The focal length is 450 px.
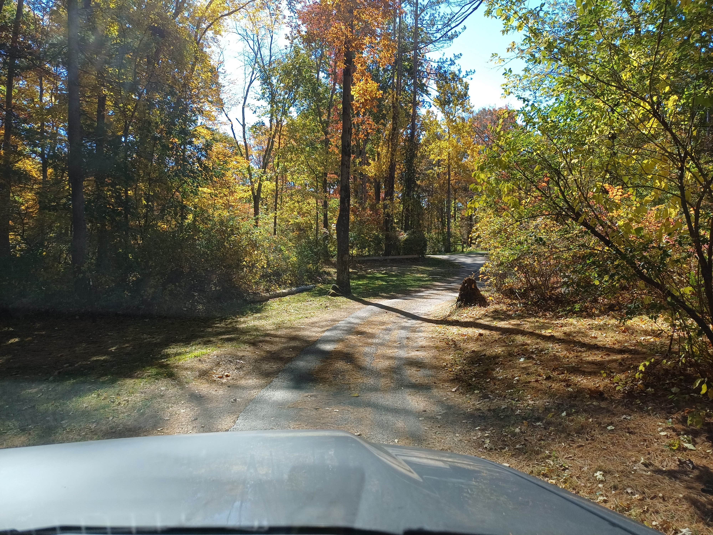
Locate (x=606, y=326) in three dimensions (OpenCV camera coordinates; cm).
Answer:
(434, 102, 772)

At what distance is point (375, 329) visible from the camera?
399 inches

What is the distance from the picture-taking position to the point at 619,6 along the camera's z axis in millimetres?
4742

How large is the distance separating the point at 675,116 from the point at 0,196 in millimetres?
14561

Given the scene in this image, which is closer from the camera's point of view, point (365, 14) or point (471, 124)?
point (471, 124)

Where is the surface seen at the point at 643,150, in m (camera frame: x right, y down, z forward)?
(2.82, -1.15, 4.37)

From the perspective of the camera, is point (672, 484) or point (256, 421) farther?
point (256, 421)

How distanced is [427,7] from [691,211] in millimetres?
19849

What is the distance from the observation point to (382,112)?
100 ft

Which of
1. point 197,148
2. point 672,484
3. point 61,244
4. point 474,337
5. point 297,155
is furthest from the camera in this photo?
point 297,155

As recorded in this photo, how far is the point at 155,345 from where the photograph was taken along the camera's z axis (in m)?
8.95

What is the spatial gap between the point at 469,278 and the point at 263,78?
20891 millimetres

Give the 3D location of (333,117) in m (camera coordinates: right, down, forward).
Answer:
(-1.41, -9.11, 27.14)

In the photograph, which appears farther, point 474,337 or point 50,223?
point 50,223

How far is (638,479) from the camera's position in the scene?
3668mm

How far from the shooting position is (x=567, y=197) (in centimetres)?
502

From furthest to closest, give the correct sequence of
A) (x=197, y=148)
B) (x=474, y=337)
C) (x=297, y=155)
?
(x=297, y=155), (x=197, y=148), (x=474, y=337)

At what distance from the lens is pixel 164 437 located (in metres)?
2.27

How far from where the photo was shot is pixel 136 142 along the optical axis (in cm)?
1327

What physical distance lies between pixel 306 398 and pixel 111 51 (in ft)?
39.6

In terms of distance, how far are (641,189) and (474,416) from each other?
3.12m

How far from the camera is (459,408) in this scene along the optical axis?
18.0 ft

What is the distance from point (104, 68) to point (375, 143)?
20.8 meters
